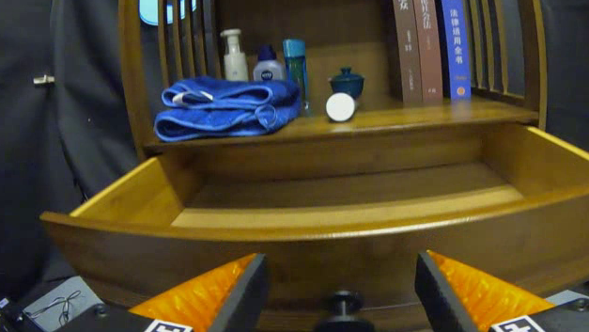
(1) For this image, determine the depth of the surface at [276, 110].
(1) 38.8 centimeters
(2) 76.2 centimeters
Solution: (1) 38.8 centimeters
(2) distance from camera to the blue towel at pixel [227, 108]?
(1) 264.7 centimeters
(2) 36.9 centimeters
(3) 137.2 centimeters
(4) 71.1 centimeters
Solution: (2) 36.9 centimeters
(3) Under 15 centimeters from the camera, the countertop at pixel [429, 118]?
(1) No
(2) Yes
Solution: (1) No
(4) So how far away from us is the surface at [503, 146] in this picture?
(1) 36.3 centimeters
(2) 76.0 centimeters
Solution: (1) 36.3 centimeters
